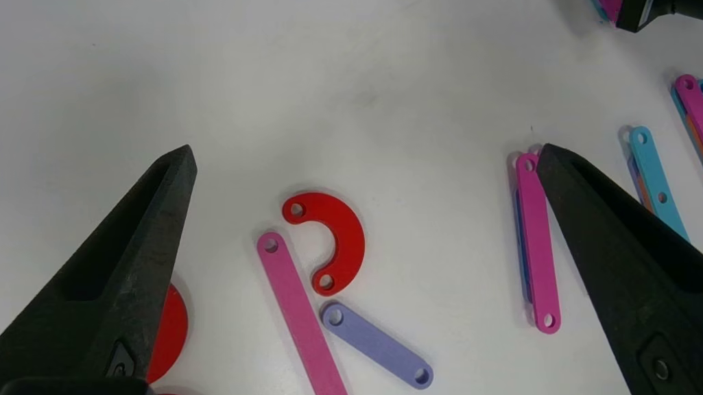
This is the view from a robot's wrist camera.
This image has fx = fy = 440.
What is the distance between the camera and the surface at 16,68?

25.8 cm.

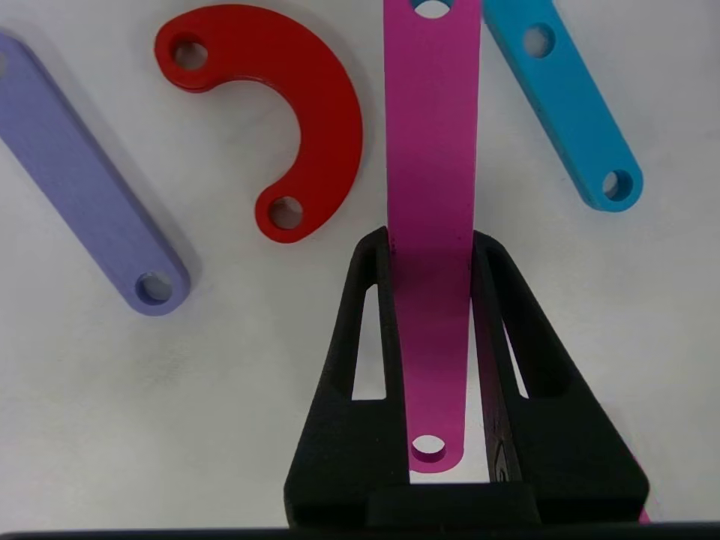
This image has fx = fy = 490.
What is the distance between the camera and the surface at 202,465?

16.3 cm.

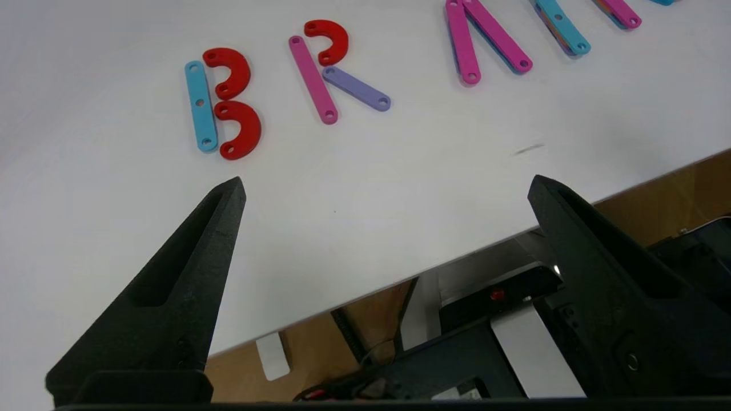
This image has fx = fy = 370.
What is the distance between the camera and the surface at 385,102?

39.3 cm.

